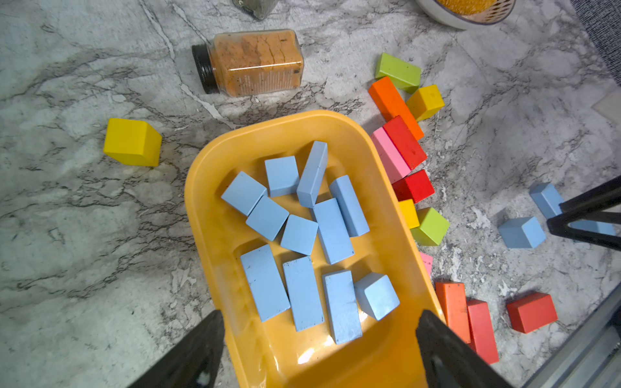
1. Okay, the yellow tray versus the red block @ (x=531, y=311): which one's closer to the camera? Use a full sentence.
Out of the yellow tray and the red block @ (x=531, y=311), closest to the camera is the yellow tray.
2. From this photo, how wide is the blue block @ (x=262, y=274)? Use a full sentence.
A grasp on the blue block @ (x=262, y=274) requires a jaw opening of about 28 millimeters.
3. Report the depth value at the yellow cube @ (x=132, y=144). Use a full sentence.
The yellow cube @ (x=132, y=144) appears at a camera distance of 185 millimeters.
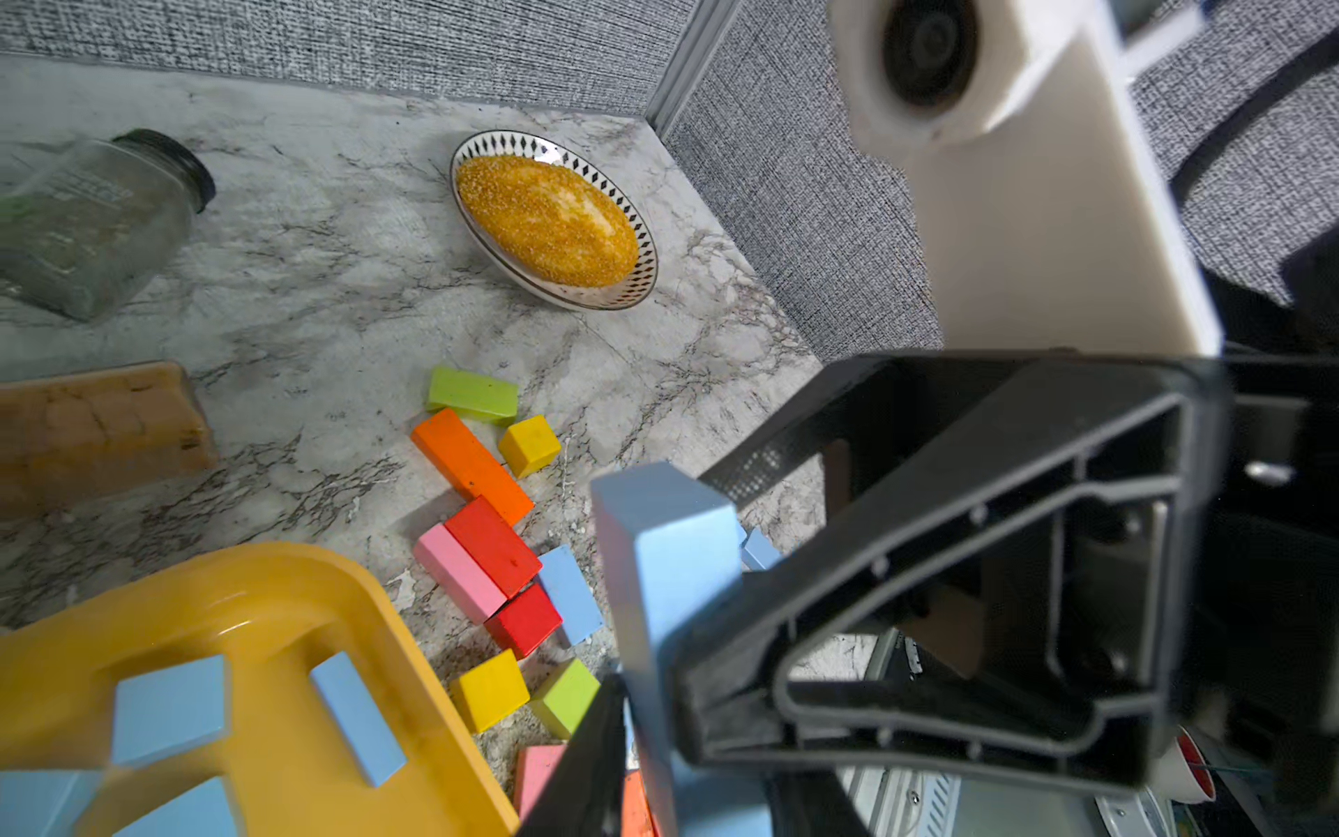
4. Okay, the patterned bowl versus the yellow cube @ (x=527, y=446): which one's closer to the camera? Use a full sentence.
Out of the patterned bowl and the yellow cube @ (x=527, y=446), closest to the camera is the yellow cube.
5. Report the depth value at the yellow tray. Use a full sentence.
The yellow tray appears at a camera distance of 231 millimeters.
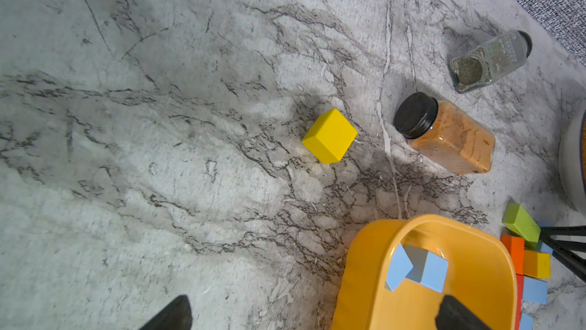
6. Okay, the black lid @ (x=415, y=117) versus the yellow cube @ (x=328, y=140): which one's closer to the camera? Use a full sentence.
Out of the black lid @ (x=415, y=117) and the yellow cube @ (x=328, y=140), closest to the camera is the yellow cube.
